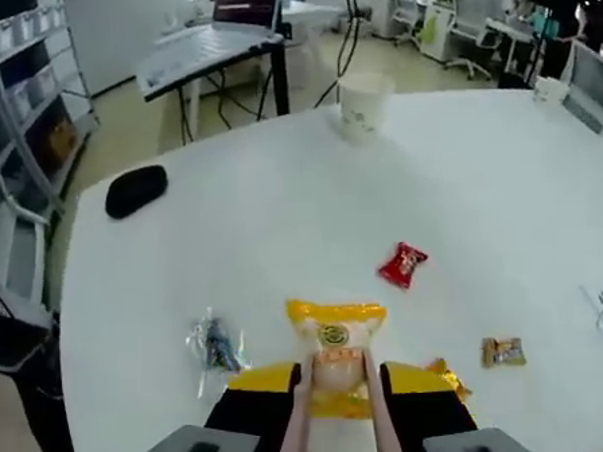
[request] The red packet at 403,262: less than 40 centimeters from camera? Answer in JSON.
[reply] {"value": true}
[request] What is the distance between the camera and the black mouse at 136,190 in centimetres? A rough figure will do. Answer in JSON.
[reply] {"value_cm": 33}
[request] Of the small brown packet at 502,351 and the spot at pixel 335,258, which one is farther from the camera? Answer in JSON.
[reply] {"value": "spot at pixel 335,258"}
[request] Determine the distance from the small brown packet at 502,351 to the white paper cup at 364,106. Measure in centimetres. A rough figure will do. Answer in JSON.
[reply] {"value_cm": 32}
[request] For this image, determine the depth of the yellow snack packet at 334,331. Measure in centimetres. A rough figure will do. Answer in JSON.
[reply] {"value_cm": 13}
